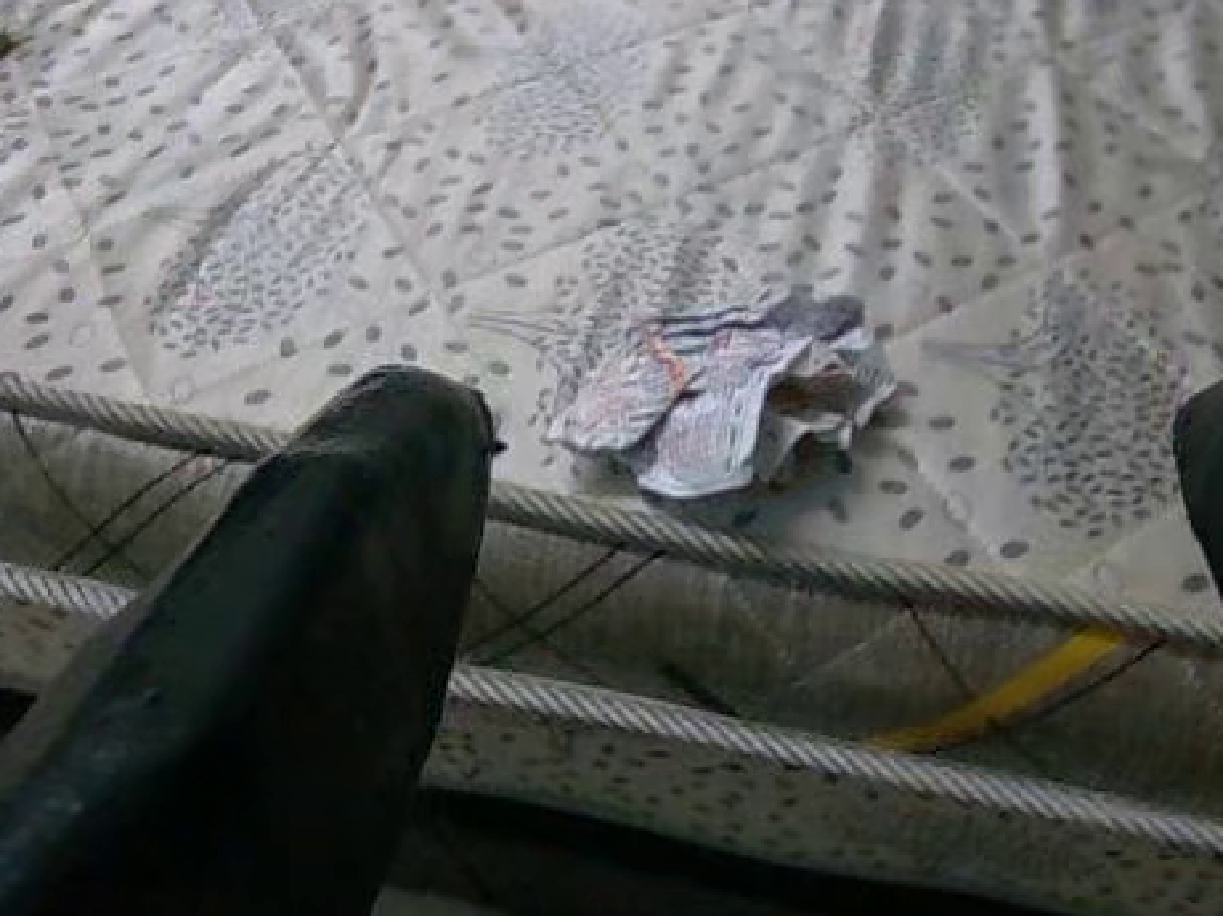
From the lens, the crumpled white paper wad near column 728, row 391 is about 32.0cm away.
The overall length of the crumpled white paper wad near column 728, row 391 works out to 10.7cm.
